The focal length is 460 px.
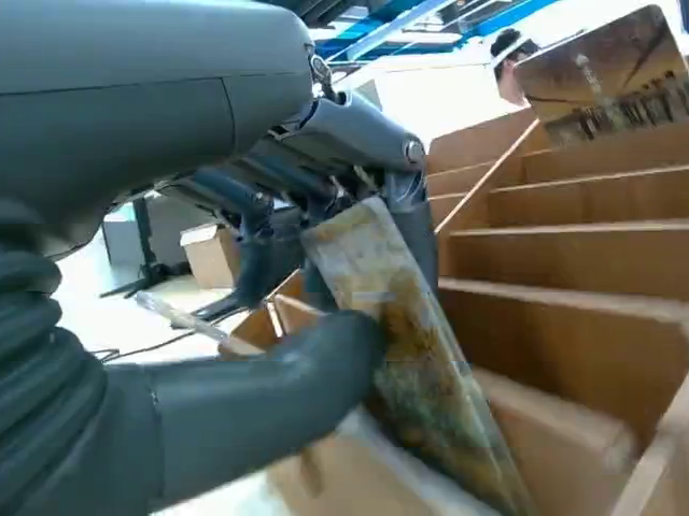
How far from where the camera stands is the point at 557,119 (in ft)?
0.619

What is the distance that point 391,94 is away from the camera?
0.486 metres

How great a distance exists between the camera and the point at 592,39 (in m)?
0.160

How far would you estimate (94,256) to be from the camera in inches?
53.14

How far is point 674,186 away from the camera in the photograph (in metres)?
0.123

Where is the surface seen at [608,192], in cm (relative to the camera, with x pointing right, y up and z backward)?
(8.4, 2.1, -14.0)

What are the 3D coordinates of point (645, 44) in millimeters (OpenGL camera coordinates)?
(103, 74, -149)

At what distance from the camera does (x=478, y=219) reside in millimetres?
182

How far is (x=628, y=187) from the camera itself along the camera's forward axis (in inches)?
5.30

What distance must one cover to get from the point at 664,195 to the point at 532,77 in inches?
3.27

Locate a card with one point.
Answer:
[407,355]

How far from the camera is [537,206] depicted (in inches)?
6.42
